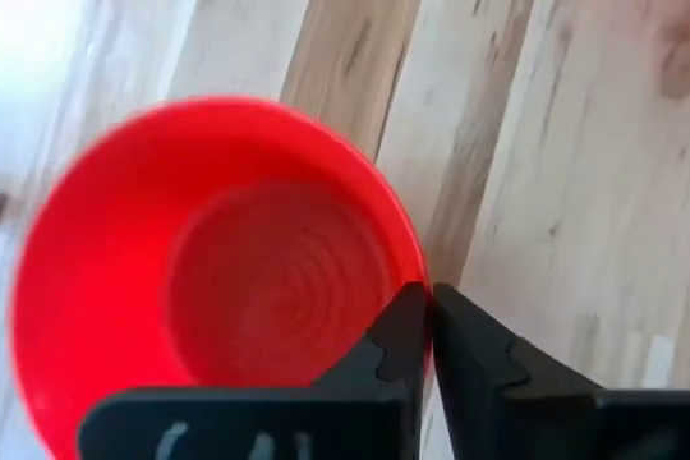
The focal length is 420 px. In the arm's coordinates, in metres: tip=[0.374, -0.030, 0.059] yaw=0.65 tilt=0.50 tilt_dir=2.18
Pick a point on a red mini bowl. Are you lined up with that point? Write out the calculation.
Red mini bowl: at (222, 254)
Going straight down, the gripper lands at: (418, 302)
Error right in the image ≈ -0.071 m
Error up in the image ≈ 0.017 m
Image right, in the arm's axes = (cos(yaw), sin(yaw)) = (cos(0.65), sin(0.65)) = (0.796, 0.605)
Image up, in the arm's axes = (-sin(yaw), cos(yaw)) = (-0.605, 0.796)
Move = error right × image right + error up × image up = -0.071 × (0.796, 0.605) + 0.017 × (-0.605, 0.796) = (-0.067, -0.029) m
New position = tip + move = (0.374, -0.030) + (-0.067, -0.029) = (0.307, -0.059) m
Length of the move = √((-0.067)² + (-0.029)²) = 0.073 m
Lined up (within 0.02 m)? 0.073 ≥ 0.02, so no
